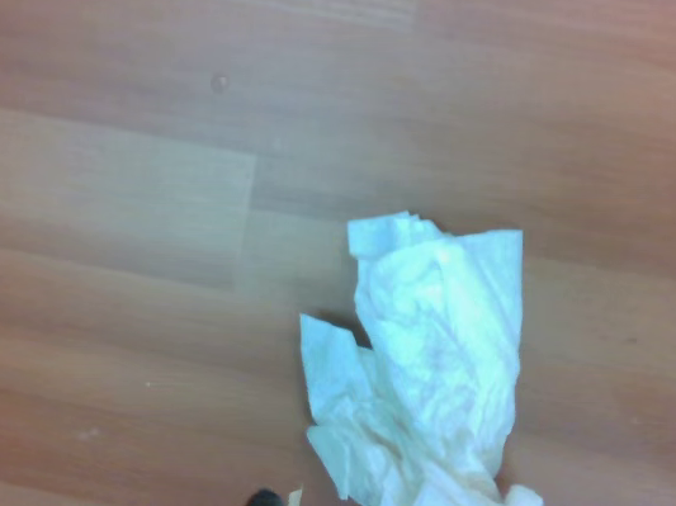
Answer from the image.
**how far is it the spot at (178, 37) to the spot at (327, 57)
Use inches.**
About 2.4 inches, straight-line.

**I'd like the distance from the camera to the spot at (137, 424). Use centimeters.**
I'd estimate 32.0 centimeters.

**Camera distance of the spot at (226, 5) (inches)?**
The depth is 12.1 inches.

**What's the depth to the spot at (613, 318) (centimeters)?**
Around 30.5 centimeters.

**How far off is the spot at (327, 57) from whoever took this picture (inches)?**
Around 12.0 inches.

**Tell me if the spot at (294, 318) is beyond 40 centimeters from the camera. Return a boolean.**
false

